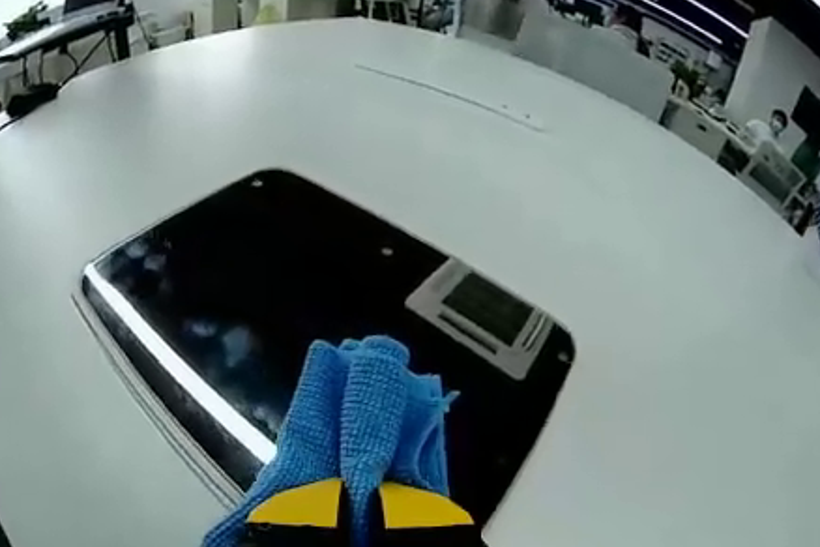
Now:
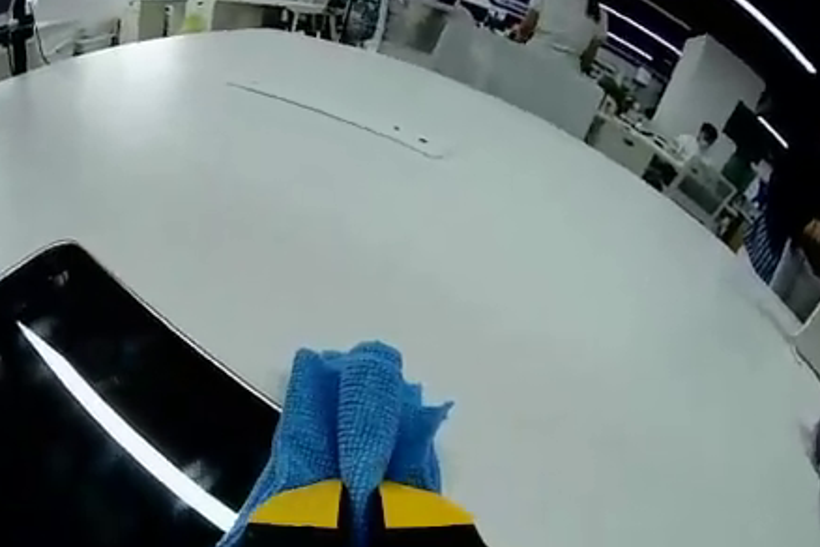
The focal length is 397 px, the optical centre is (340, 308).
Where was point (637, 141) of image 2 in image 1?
[710, 126]
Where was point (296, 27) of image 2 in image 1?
[372, 14]
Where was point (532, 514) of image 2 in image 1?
[631, 376]
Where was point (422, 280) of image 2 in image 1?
[536, 215]
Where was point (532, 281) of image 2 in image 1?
[617, 226]
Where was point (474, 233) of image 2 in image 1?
[570, 187]
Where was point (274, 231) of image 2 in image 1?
[421, 175]
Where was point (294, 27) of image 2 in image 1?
[371, 14]
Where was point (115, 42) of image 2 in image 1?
[191, 33]
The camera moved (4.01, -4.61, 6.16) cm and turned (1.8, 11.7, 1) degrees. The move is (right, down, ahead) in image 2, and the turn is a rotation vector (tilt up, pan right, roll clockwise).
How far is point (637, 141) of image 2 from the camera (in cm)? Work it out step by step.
Match in image 1: (710, 126)
Lens distortion: too large to triangulate
Depth ≈ 182.9 cm
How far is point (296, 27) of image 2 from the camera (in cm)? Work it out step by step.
Match in image 1: (372, 14)
Lens distortion: too large to triangulate
Depth ≈ 339.2 cm
